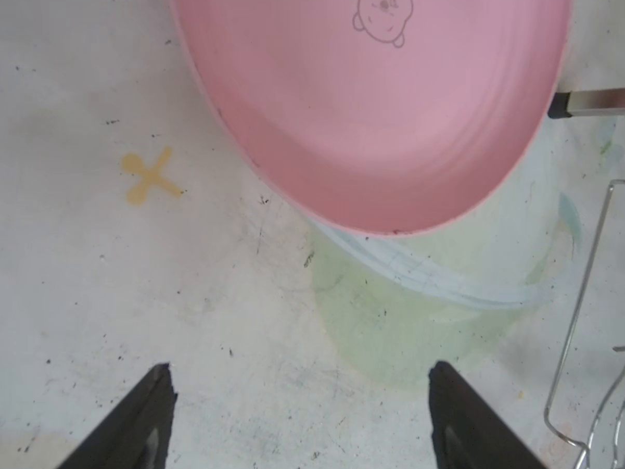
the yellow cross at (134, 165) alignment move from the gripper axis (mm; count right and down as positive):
[-61, -36]
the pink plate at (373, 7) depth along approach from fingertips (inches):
4.6
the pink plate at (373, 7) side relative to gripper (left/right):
right
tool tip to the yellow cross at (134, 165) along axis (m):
0.058
